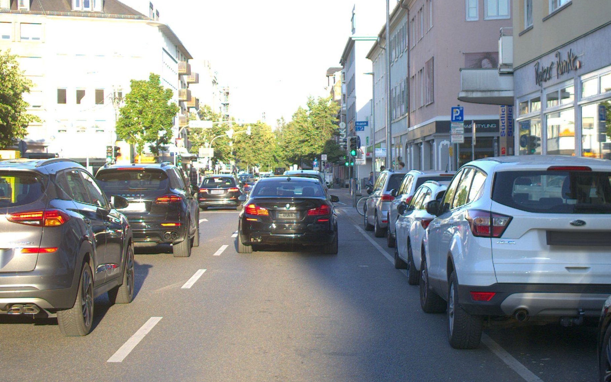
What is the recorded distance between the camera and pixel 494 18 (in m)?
51.2

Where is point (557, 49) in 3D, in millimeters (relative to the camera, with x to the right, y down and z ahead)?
(6354, -3558, 28771)

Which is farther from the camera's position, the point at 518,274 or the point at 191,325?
the point at 191,325

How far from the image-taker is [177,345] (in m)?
10.3

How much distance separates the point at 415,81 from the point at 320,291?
52.7 meters

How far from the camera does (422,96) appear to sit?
2474 inches

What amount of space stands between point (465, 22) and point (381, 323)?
136 feet

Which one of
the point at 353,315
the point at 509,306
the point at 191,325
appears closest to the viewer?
the point at 509,306

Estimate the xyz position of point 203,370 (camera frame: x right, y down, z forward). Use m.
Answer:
(-0.80, 1.38, 8.86)

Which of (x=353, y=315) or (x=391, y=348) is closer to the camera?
(x=391, y=348)

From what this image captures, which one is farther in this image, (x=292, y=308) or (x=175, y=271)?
(x=175, y=271)

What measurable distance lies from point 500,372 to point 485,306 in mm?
566

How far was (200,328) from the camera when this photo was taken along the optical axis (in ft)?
37.1

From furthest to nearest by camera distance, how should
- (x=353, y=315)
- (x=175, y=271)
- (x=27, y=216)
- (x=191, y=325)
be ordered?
(x=175, y=271) > (x=353, y=315) > (x=191, y=325) > (x=27, y=216)

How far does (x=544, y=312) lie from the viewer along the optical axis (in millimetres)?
8989

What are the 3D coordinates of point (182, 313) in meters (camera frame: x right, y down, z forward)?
(-1.36, 1.34, 12.57)

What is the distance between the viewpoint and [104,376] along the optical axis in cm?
853

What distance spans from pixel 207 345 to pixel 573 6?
20.0m

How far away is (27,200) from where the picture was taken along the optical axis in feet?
31.6

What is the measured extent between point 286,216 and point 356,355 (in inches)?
430

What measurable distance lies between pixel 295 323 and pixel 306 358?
7.54ft

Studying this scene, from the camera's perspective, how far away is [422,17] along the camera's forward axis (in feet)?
205

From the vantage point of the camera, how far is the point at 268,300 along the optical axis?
13849 mm
